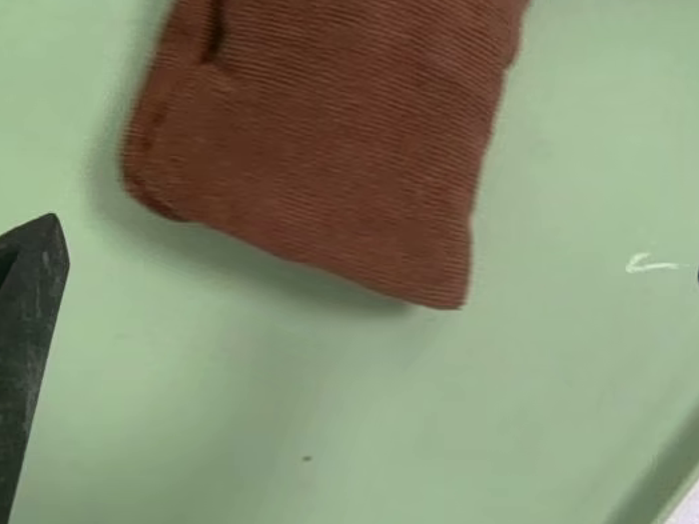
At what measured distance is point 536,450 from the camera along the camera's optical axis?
0.248 m

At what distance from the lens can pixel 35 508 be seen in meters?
0.243

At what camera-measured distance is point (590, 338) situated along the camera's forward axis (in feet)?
0.822

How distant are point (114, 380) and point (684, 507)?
0.169 metres

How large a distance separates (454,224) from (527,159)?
51 millimetres

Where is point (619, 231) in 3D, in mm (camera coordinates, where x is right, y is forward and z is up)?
(78, 253, 9)

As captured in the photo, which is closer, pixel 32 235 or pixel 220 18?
pixel 32 235

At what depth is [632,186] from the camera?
0.254 meters

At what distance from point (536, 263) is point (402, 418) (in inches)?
2.33

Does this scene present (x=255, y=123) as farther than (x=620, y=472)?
No

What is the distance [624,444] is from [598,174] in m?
0.078

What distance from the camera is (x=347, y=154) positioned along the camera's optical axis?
0.197 meters

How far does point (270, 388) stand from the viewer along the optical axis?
0.247 metres

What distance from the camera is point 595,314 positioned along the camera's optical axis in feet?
0.823

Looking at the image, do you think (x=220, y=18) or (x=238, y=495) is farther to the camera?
(x=238, y=495)

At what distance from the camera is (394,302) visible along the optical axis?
0.819 feet

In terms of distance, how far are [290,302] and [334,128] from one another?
6.9cm

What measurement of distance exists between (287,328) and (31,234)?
0.462ft

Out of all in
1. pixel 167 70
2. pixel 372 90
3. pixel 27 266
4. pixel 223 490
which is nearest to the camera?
pixel 27 266

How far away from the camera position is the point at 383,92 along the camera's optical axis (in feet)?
0.641

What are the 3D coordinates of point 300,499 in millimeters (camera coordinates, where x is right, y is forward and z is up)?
(-14, 246, -68)

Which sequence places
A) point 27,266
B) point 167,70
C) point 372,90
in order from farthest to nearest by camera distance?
point 167,70
point 372,90
point 27,266

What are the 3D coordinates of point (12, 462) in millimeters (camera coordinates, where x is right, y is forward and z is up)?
(-39, 96, -23)
